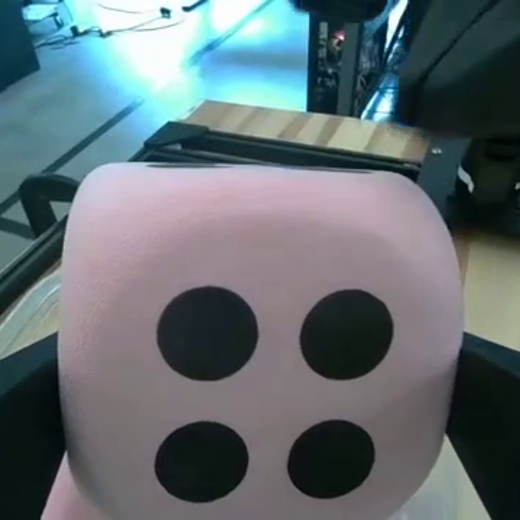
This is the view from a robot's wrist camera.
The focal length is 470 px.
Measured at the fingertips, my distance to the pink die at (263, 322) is 1.2 in.
